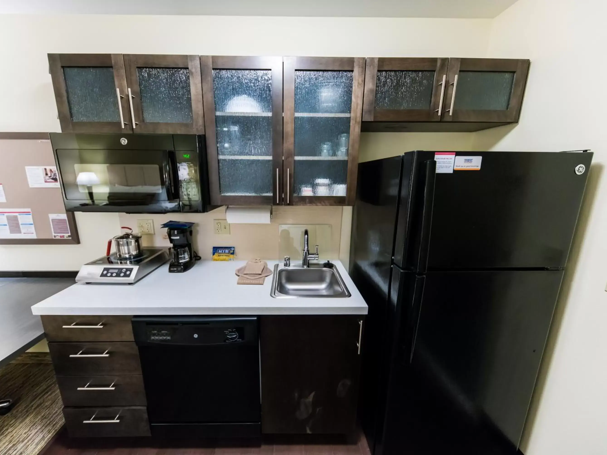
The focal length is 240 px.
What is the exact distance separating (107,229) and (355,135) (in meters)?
1.78

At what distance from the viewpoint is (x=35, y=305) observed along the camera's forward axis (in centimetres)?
107

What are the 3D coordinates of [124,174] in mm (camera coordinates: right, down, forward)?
(-935, -278, 1197)

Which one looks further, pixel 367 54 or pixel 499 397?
pixel 367 54

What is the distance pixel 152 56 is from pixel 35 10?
0.89 meters

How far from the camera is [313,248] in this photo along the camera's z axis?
177 cm

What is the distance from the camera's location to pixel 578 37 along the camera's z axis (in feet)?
3.72

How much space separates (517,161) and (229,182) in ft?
4.38

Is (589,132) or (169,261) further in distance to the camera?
(169,261)

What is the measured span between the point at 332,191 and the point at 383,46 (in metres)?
0.97

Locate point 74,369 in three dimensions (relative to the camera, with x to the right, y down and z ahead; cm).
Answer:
(-118, 73, 116)

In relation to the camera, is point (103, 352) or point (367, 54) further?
point (367, 54)

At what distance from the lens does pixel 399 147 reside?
5.54 feet

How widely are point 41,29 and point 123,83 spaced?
79 centimetres

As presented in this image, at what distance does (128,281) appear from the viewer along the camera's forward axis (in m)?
1.29

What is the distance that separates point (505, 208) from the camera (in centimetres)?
104

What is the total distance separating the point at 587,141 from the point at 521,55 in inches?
24.9

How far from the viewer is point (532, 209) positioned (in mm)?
1058

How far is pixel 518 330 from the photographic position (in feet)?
3.91

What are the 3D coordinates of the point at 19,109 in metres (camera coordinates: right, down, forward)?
(-1.79, -0.74, 1.40)

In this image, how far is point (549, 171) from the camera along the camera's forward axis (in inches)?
40.7
